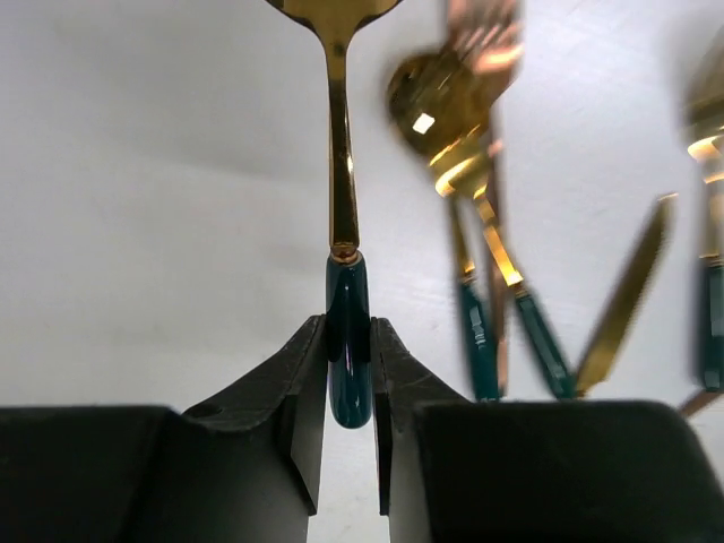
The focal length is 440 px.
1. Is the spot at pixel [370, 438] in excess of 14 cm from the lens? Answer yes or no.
yes
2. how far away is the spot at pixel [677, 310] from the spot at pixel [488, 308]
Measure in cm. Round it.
10 cm
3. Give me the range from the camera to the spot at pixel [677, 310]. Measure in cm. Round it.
23 cm
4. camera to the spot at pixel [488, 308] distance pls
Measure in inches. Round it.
9 in
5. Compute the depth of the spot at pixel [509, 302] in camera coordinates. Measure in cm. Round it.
22 cm
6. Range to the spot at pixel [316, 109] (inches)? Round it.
7 in
